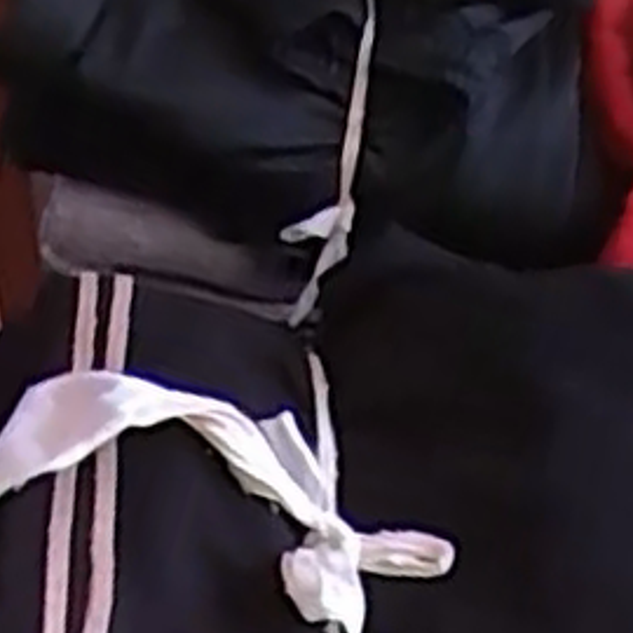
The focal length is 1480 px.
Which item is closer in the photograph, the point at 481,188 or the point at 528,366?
the point at 528,366

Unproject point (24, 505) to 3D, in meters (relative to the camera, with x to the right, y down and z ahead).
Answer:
(-0.083, 0.054, 0.422)

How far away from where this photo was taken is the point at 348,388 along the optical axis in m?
0.511

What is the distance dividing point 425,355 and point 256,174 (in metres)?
0.175

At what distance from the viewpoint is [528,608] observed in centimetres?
45.3

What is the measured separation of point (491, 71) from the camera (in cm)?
65.0

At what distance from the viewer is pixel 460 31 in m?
0.675

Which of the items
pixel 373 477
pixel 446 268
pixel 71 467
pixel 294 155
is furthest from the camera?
pixel 294 155

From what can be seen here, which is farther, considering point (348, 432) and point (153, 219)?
point (153, 219)

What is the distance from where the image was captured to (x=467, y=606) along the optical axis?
458 mm

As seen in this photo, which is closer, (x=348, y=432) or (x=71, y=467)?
(x=71, y=467)

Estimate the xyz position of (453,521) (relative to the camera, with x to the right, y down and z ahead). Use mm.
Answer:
(43, 65, 470)

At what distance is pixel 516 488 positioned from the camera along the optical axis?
47.0cm

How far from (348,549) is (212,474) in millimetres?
48

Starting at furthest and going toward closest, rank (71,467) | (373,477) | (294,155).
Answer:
(294,155)
(373,477)
(71,467)

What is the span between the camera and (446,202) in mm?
665

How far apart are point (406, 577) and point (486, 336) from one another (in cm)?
9.5

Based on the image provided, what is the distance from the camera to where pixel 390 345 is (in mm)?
524

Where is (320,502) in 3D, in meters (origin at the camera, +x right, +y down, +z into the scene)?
(0.001, 0.059, 0.467)

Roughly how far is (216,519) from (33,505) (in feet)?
0.187

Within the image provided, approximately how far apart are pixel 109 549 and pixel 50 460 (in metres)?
0.031

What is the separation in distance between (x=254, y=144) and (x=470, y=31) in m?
0.113

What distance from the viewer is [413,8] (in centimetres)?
68.1
